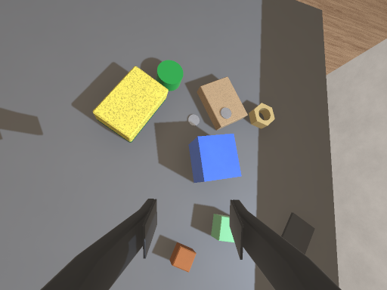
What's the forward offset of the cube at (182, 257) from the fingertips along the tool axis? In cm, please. About 11.3 cm.
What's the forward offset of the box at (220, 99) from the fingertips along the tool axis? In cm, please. About 21.7 cm.
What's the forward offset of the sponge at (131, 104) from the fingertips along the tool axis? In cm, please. About 16.0 cm.
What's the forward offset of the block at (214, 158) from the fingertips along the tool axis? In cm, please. About 14.3 cm.
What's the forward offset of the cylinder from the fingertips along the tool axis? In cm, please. About 20.5 cm.
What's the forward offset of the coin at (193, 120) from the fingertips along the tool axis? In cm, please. About 21.4 cm.
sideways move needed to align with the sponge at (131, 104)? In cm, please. From here, 9.2 cm to the left.
